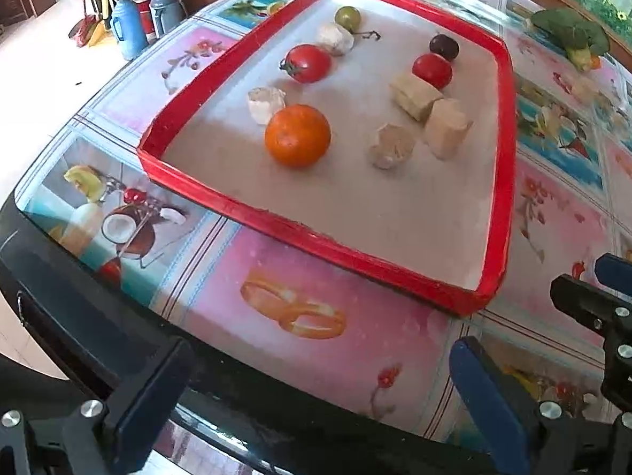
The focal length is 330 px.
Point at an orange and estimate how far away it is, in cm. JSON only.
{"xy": [299, 129], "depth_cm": 16.3}
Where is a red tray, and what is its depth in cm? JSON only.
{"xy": [210, 93], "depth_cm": 19.4}
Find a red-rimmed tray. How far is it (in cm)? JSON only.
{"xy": [426, 226], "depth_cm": 18.2}
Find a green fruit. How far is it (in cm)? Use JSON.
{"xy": [346, 16], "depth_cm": 24.2}
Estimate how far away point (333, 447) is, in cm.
12.8
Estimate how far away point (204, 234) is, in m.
0.17
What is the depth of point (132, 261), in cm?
15.6
